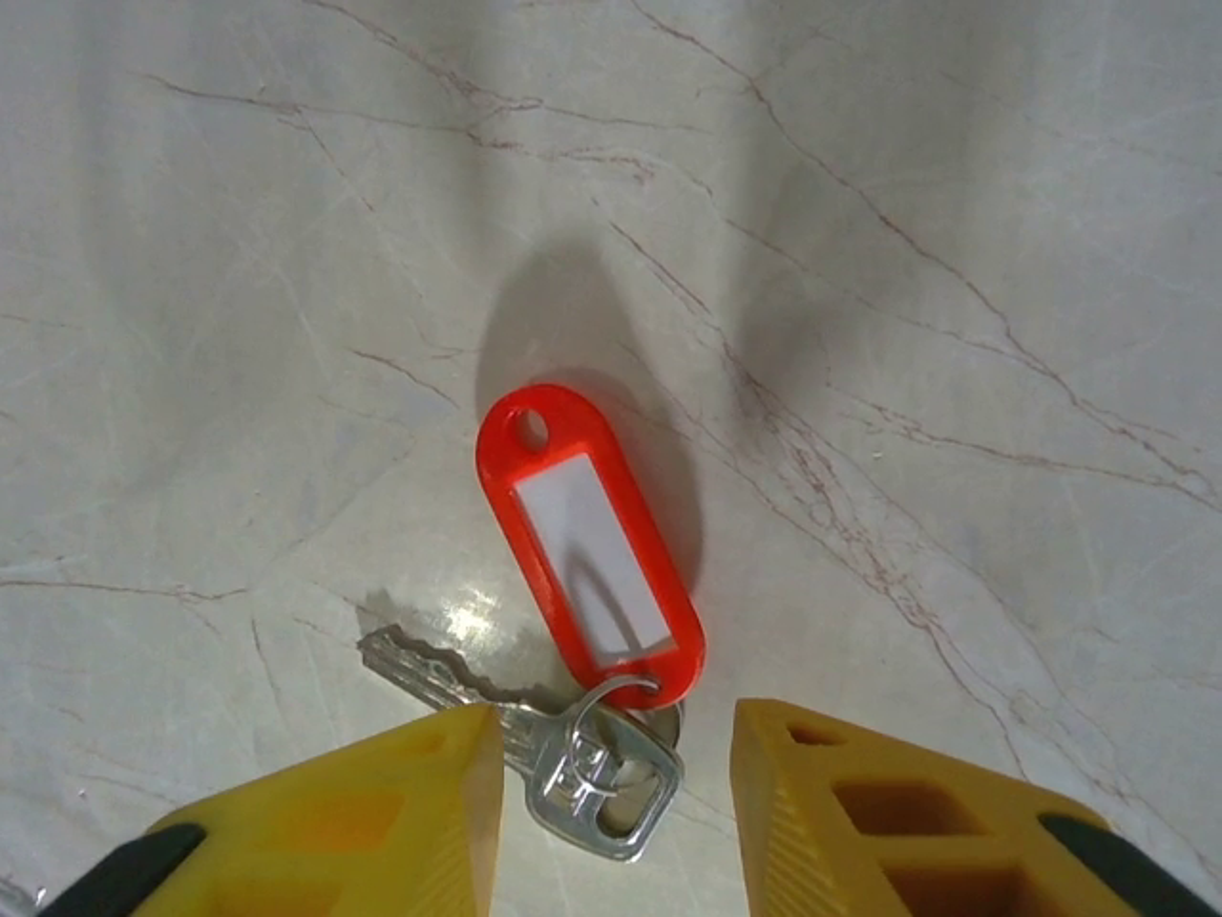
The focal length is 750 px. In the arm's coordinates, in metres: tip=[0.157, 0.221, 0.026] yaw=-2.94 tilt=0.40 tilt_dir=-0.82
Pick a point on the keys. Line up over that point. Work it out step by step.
Keys: at (583, 755)
Spot straight below the gripper: (636, 692)
Error right in the image ≈ -0.008 m
Error up in the image ≈ -0.012 m
Image right, in the arm's axes = (cos(yaw), sin(yaw)) = (cos(-2.94), sin(-2.94)) = (-0.980, -0.200)
Image up, in the arm's axes = (-sin(yaw), cos(yaw)) = (0.200, -0.980)
Move = error right × image right + error up × image up = -0.008 × (-0.980, -0.200) + (-0.012) × (0.200, -0.980) = (0.005, 0.013) m
Target = tip + move = (0.157, 0.221) + (0.005, 0.013) = (0.162, 0.234) m
Length of the move = √(0.005² + 0.013²) = 0.014 m
Lined up to begin with (within 0.02 m)? 0.014 < 0.02, so yes
